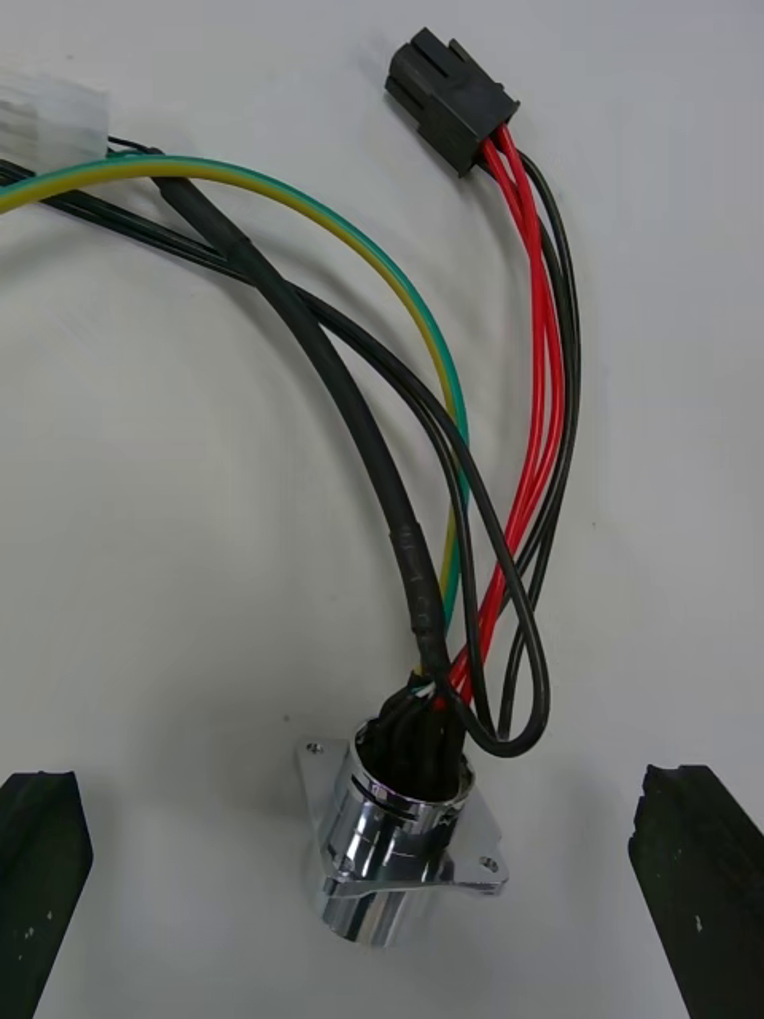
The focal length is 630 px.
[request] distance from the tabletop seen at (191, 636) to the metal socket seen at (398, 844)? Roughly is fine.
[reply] 5 centimetres
